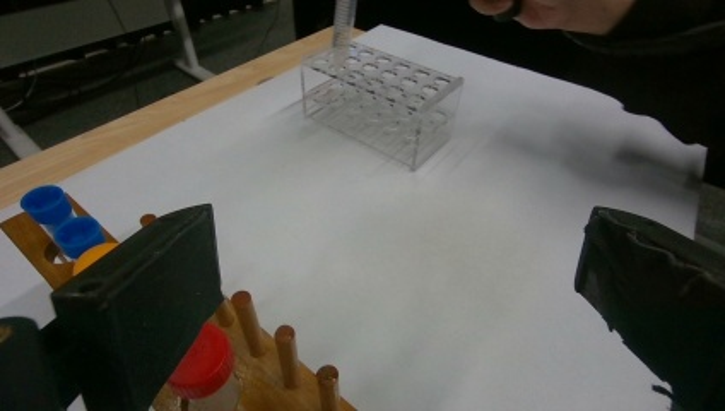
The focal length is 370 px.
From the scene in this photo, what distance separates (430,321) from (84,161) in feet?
1.318

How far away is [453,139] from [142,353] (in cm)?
40.2

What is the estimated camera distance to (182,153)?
1.275 ft

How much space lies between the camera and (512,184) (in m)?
0.374

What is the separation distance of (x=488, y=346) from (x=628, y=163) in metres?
0.289

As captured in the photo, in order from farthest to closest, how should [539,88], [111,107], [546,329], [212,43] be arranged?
[212,43] > [111,107] > [539,88] > [546,329]

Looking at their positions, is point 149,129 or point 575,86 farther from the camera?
point 575,86

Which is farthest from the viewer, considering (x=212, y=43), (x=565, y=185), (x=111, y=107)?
(x=212, y=43)

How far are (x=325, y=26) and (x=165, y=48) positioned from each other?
98.6 centimetres

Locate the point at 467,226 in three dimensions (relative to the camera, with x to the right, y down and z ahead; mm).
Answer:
(94, 18, 332)

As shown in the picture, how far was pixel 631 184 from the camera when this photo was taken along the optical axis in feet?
1.239

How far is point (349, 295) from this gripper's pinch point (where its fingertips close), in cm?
17.7

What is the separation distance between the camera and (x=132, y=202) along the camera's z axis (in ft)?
1.105

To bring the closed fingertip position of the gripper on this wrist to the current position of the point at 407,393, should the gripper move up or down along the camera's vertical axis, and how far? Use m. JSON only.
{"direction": "down", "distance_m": 0.110}

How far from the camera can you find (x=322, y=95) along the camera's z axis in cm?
41.2

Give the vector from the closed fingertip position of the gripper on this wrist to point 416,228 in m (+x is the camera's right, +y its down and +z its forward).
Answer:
(0.038, 0.012, 0.214)

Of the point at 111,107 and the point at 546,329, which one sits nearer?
the point at 546,329

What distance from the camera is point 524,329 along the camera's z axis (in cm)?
26.4

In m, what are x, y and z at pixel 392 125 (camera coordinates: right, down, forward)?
(0.030, -0.082, 0.378)

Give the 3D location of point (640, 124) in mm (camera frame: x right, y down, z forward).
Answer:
(344, -101, 456)

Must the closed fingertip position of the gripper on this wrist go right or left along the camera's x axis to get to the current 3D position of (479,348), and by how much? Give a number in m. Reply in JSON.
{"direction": "right", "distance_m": 0.070}

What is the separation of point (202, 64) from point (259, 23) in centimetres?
59.9

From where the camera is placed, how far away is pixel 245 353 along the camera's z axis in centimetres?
23.0

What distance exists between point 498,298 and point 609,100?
0.382 m

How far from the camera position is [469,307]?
27.5 centimetres

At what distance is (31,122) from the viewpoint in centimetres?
146.5

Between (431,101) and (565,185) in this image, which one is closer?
(431,101)
